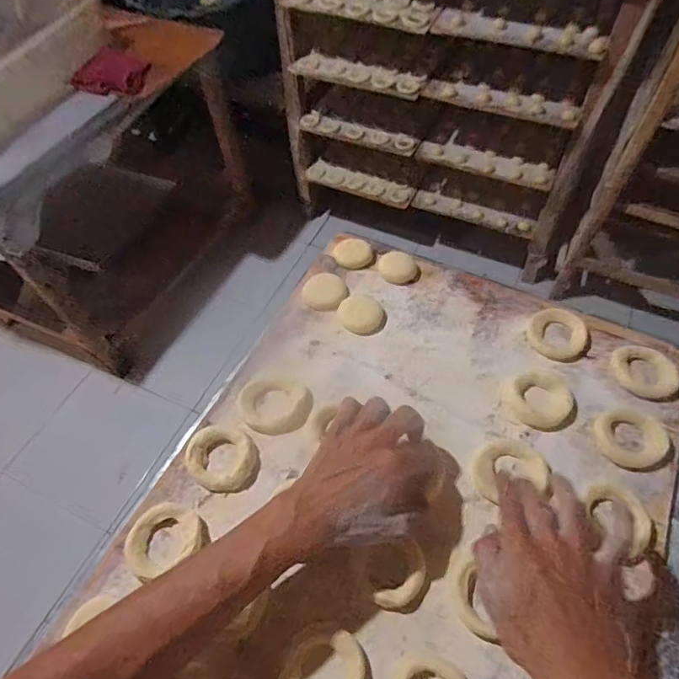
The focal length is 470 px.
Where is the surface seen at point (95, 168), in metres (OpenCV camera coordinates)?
(-0.631, -0.445, 1.243)

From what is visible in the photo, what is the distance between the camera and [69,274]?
139.1 cm

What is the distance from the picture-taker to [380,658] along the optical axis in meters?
0.36

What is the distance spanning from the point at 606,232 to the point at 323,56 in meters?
1.04

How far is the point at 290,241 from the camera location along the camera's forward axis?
2074mm

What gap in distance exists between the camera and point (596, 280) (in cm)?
171.3

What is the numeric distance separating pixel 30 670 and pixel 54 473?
142.7 cm

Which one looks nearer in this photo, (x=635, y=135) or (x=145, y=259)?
(x=635, y=135)

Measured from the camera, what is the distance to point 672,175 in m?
1.32

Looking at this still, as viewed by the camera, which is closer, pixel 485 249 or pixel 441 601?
pixel 441 601

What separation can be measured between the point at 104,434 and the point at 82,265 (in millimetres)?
558

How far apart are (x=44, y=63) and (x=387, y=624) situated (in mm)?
1386

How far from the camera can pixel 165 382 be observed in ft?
5.54

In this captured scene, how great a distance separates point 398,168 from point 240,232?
2.257ft

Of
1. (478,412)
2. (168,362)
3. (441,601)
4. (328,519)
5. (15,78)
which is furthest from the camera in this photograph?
(168,362)

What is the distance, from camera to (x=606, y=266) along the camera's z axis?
1.58m

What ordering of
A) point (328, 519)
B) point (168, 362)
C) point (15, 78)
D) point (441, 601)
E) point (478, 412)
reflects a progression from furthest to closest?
point (168, 362), point (15, 78), point (478, 412), point (441, 601), point (328, 519)

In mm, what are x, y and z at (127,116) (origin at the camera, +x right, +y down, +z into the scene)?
(-544, -574, 1232)

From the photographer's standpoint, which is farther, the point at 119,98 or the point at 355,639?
the point at 119,98

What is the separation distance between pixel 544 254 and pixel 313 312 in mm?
1365

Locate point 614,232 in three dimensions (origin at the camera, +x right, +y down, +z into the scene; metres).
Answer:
(0.890, -0.344, 1.502)

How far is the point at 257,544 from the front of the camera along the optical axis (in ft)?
1.10

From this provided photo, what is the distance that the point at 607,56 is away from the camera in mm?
1095
